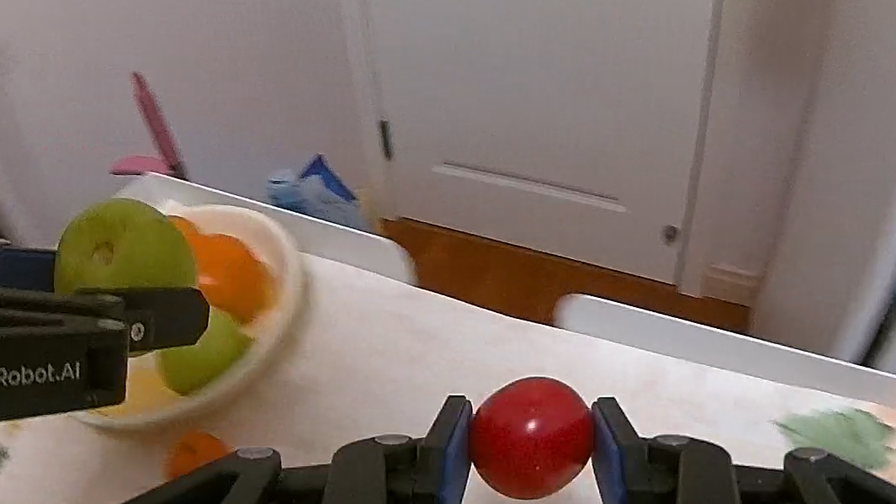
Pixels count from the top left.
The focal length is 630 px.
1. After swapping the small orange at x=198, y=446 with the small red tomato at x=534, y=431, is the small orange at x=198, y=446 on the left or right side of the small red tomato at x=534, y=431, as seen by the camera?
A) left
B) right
B) right
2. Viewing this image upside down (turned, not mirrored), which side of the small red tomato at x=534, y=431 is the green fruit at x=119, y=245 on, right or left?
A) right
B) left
A) right
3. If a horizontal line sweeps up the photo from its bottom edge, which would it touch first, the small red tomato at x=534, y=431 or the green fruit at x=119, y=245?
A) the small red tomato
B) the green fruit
A) the small red tomato
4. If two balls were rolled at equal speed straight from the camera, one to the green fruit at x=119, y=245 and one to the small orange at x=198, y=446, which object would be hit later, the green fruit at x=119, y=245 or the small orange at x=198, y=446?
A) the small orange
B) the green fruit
A) the small orange
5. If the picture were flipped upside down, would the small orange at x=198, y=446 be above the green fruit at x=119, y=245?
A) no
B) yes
B) yes
